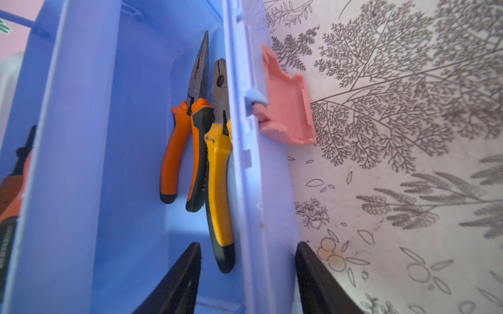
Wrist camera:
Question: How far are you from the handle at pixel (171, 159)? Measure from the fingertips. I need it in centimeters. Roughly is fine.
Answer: 11

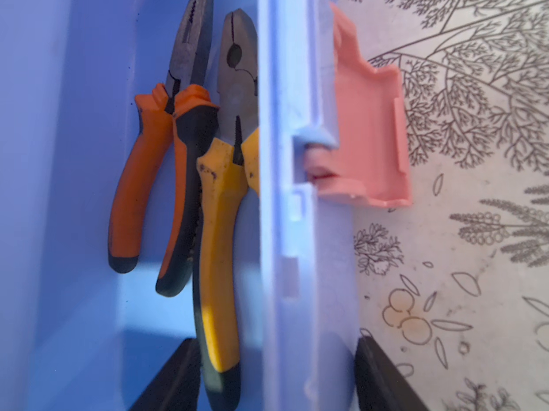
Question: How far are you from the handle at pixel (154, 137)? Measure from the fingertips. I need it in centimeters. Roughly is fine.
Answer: 11

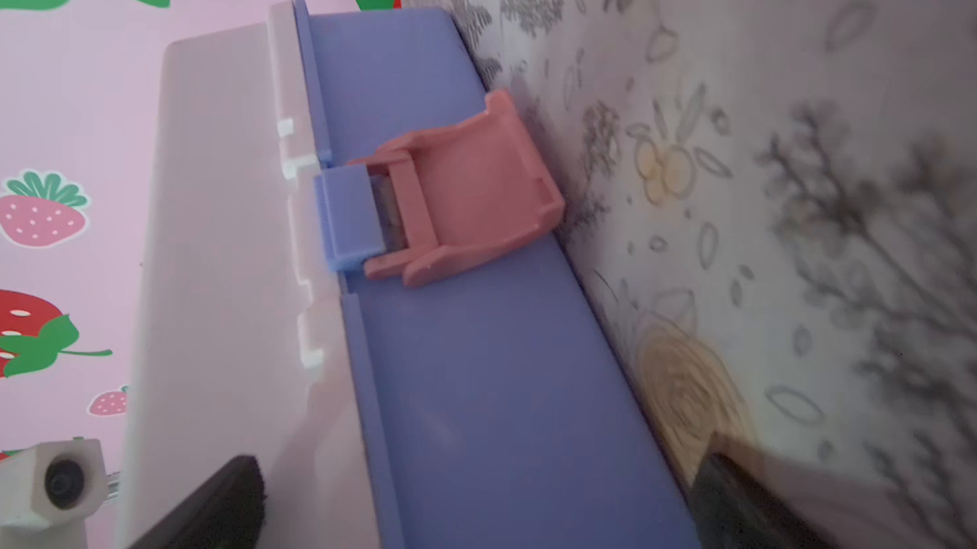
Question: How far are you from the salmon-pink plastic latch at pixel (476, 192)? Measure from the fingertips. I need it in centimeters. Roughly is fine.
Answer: 8

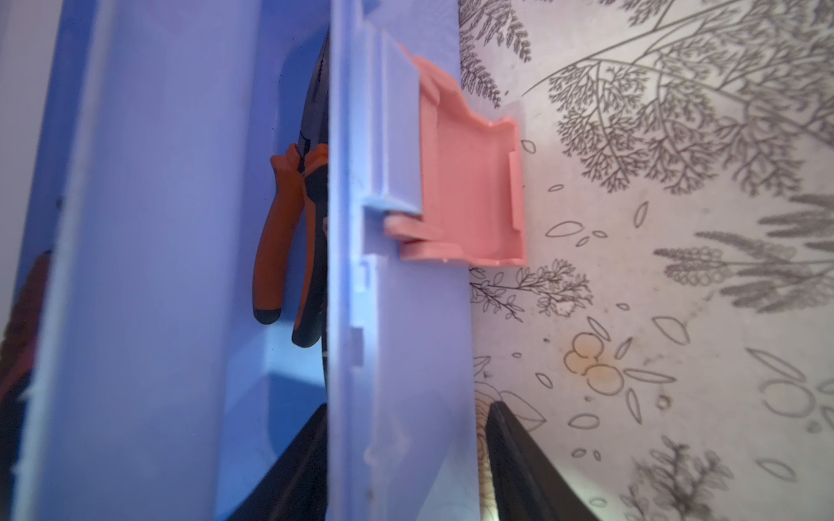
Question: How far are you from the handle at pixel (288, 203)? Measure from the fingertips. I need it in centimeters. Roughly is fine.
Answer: 11

